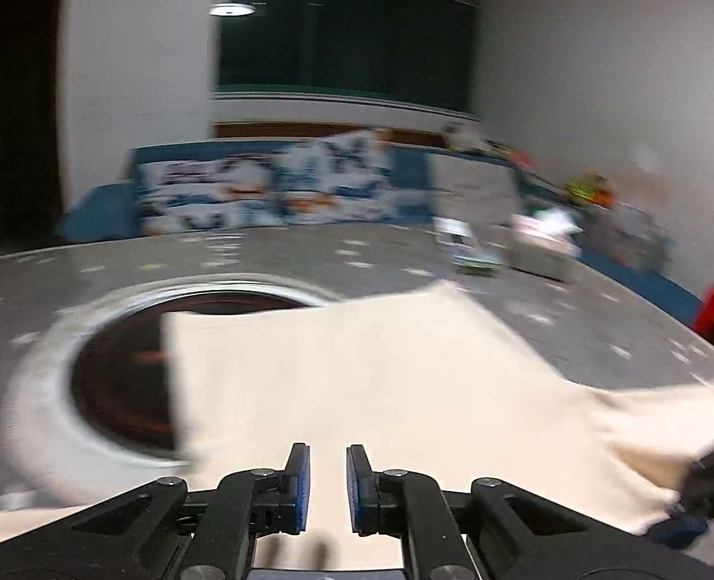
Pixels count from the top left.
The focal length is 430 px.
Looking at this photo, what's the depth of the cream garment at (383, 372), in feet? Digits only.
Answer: 1.0
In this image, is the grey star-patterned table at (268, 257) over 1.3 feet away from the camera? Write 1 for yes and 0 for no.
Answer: 1
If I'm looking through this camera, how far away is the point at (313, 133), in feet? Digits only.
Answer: 8.1
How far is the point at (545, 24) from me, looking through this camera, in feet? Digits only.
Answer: 7.7
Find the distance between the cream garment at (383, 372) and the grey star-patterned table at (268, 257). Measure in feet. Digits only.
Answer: 0.9
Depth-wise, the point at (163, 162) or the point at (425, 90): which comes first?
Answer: point at (163, 162)
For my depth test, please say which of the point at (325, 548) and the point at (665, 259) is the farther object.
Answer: point at (665, 259)
